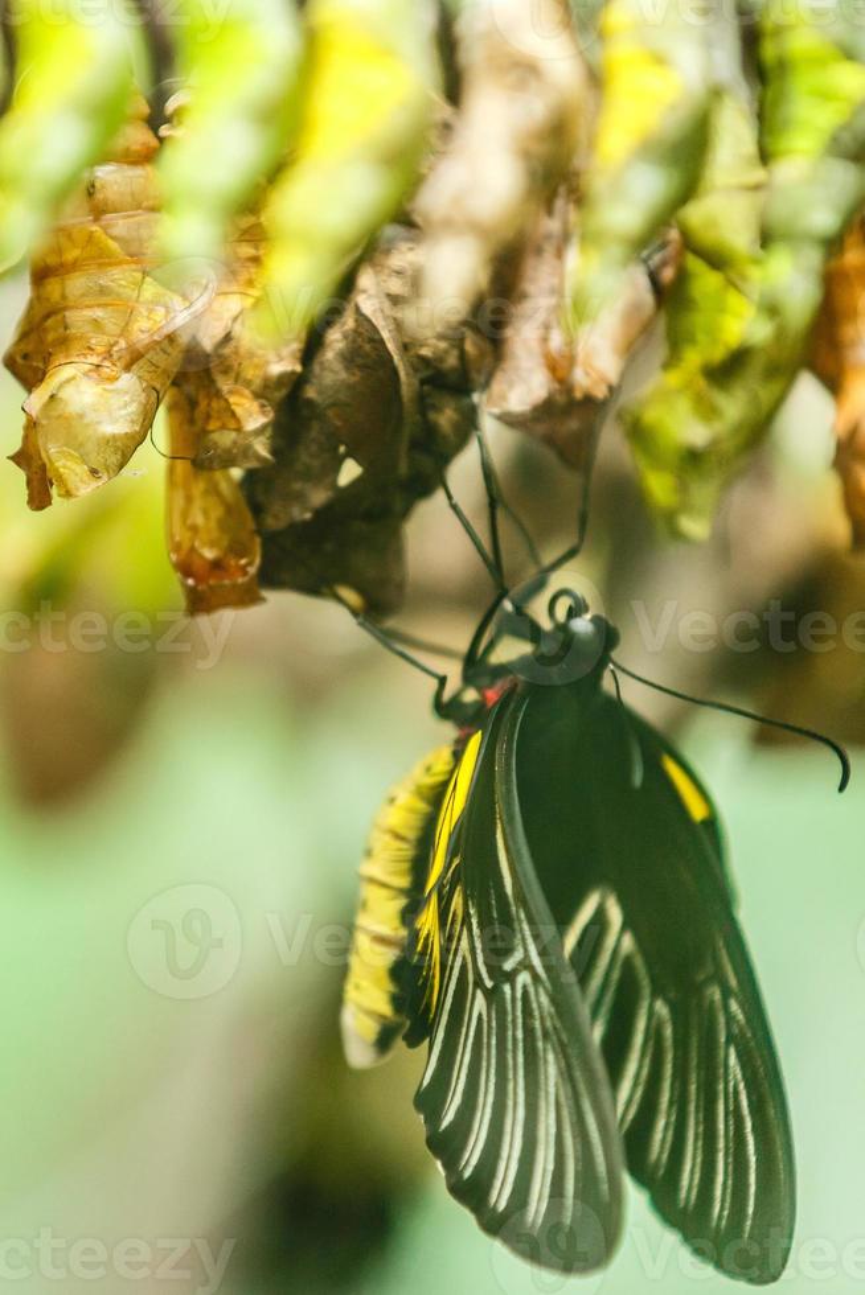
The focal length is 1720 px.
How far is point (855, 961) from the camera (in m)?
0.183
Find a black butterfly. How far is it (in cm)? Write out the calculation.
Position in the image: (576, 969)
Opposite edges: (480, 625), (729, 1275)
Span in the image = sqrt((729 - 480)^2 + (1275 - 625)^2) = 696 px
Actual span: about 6.0 cm
Distance = focal length * actual span / span in the image = 1720 * 6.0 / 696 = 14.8 cm
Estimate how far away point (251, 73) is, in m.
0.126
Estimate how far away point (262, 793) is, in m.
0.193
